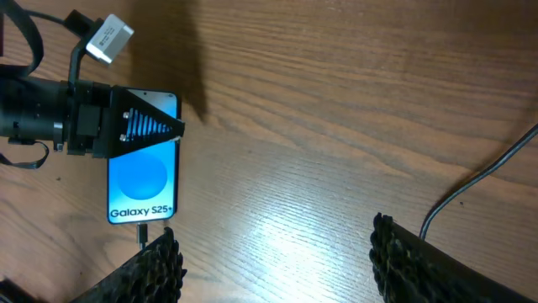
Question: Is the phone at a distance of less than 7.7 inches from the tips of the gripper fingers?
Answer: no

